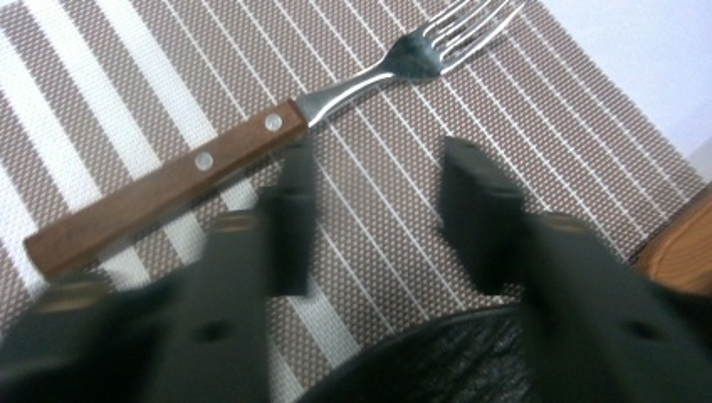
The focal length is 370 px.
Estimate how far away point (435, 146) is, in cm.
14.4
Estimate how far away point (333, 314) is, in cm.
12.6
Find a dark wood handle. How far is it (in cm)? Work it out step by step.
Location: (68, 242)
Endpoints: (34, 262), (302, 118)
Size in pixels = sqrt((302 - 34)^2 + (262 - 118)^2) = 304 px
Actual size: about 9.6 cm
Depth = focal length * actual size / size in pixels = 370 * 9.6 / 304 = 11.7 cm
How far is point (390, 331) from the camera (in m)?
0.126
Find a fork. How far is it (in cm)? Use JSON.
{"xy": [430, 51], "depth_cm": 15.2}
